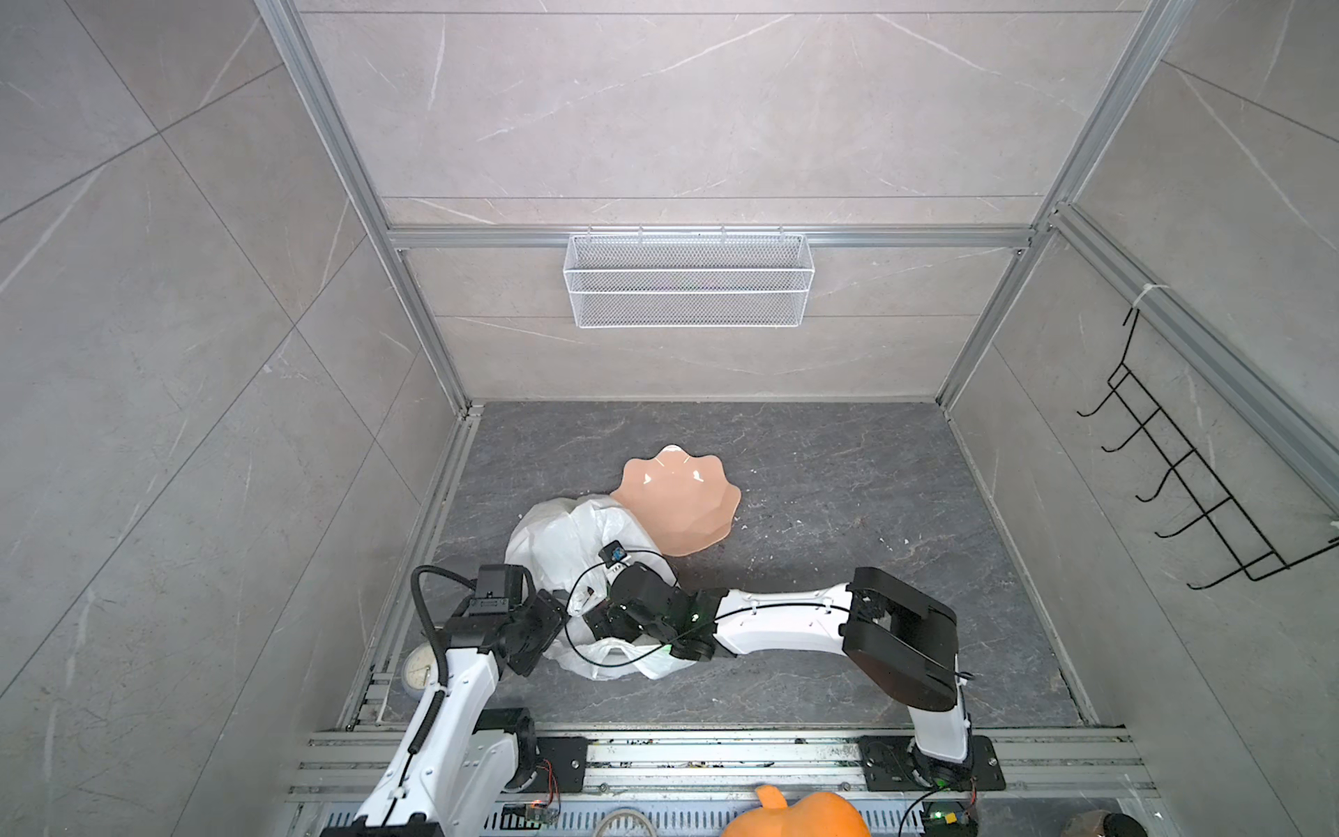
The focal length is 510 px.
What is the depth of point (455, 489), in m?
1.079
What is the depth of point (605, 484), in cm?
107.8
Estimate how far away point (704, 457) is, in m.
1.041
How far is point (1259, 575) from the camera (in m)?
0.590
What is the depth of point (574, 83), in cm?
75.9
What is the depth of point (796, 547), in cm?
98.6
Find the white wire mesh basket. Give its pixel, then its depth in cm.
(753, 286), 89.7 cm
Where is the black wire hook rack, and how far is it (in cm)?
(1222, 517), 64.4 cm
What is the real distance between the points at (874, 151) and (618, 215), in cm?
44.2
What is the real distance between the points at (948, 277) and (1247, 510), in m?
0.596
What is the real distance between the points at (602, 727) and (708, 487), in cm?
46.3
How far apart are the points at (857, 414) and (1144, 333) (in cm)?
53.8
